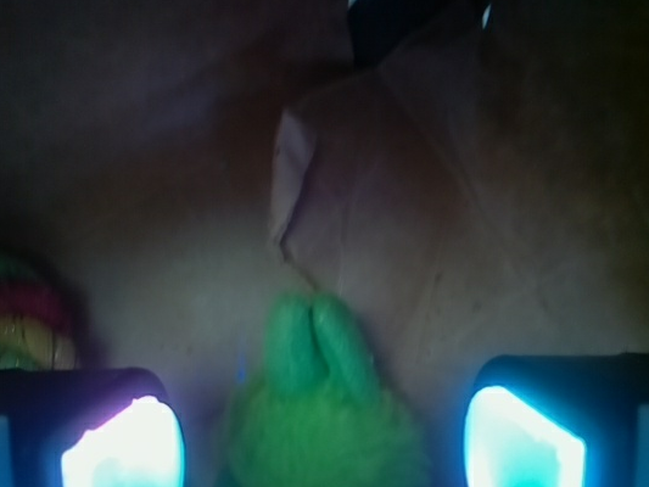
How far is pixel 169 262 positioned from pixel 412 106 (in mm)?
81

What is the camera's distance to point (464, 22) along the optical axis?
10.0cm

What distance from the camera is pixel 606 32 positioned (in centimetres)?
7.1

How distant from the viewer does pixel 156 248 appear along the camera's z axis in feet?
0.36

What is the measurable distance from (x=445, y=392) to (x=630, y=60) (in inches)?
3.39

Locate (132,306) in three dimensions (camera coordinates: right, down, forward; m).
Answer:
(-0.052, 0.017, 0.106)

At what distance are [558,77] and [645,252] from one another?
48 millimetres

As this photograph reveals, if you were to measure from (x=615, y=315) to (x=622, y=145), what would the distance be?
4.8 cm

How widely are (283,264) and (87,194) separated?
2.25 inches

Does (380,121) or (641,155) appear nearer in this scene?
(641,155)

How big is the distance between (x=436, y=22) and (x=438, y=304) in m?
0.07

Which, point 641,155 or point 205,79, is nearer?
point 641,155

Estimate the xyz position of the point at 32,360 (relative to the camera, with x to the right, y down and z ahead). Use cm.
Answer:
(-6.7, 2.7, 8.6)

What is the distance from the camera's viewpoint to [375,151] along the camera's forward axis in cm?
11.2

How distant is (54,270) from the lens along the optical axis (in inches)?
4.14

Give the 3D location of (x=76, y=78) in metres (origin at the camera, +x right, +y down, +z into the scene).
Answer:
(-0.059, -0.039, 0.091)

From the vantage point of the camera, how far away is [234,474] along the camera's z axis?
77 mm

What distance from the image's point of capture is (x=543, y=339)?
113 millimetres

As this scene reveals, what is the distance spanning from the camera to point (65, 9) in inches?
3.08

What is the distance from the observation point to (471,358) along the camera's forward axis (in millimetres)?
110
